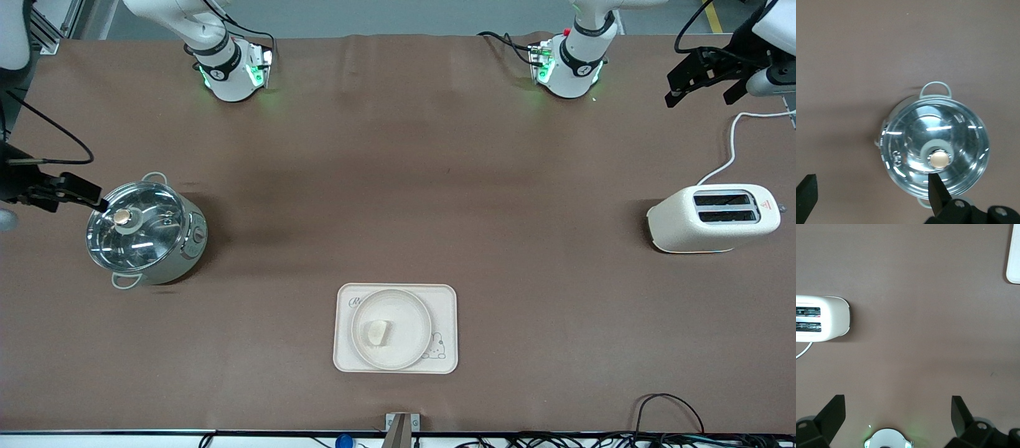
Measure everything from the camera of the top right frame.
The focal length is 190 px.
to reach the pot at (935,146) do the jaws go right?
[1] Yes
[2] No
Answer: [1]
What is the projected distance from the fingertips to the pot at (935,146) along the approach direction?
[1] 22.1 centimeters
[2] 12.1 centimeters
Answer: [1]
